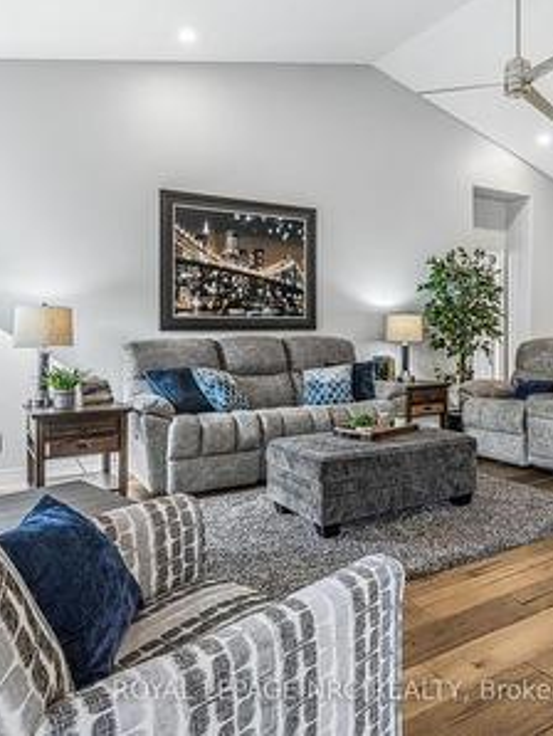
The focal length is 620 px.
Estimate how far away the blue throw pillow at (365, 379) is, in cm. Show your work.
Endpoints: (363, 361), (364, 401)
True span ≈ 32.4 cm
Apparent span = √((364 − 363)² + (401 − 361)²) = 40 px
Depth = focal length × true span / apparent span = 620 × 32.4 / 40 = 502.2 cm
